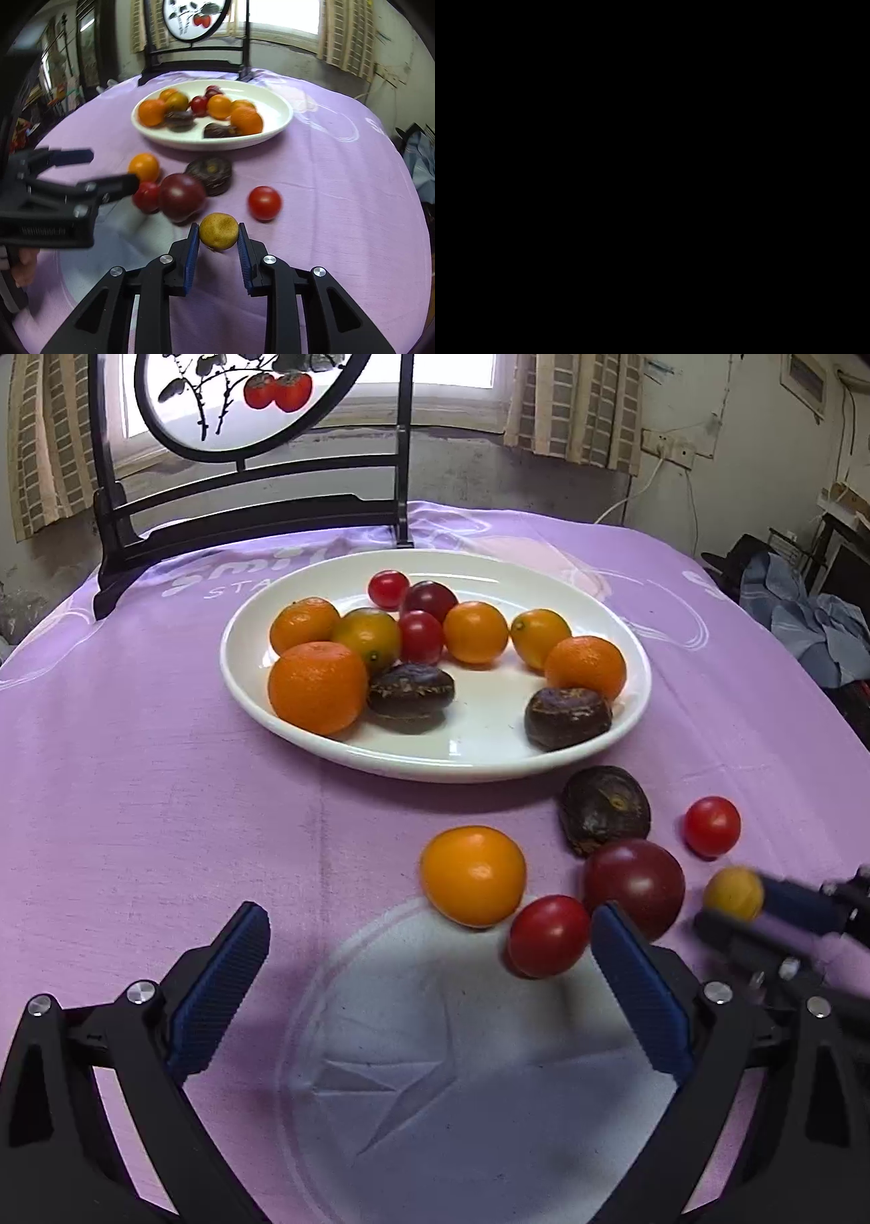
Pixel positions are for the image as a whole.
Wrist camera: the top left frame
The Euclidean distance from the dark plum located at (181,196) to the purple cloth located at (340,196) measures 0.171 m.
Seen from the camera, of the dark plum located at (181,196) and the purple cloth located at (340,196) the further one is the purple cloth.
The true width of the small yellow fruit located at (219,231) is 0.027 m.
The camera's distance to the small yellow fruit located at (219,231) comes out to 0.107 m.
